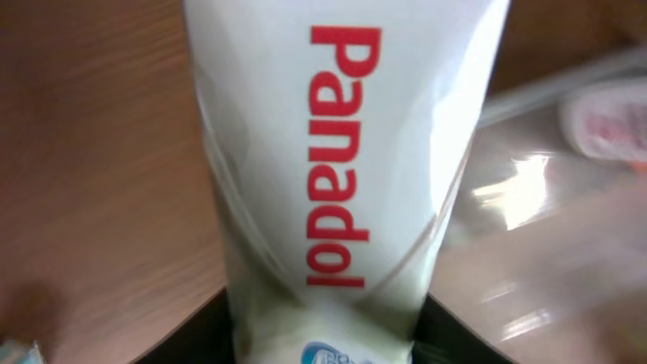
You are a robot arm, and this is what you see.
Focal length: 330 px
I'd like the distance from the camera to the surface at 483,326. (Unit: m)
The camera is separated from the surface at 483,326 by 0.307 metres.
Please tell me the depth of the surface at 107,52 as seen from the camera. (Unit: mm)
Measured from the camera, the surface at 107,52 is 228 millimetres away.
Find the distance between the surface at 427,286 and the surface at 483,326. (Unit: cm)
The distance separating the surface at 427,286 and the surface at 483,326 is roughly 29.2 centimetres.
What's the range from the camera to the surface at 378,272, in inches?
The surface at 378,272 sits 2.5 inches from the camera.
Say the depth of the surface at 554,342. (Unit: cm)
The surface at 554,342 has a depth from the camera of 32.2 centimetres.
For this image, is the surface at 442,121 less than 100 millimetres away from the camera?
Yes.
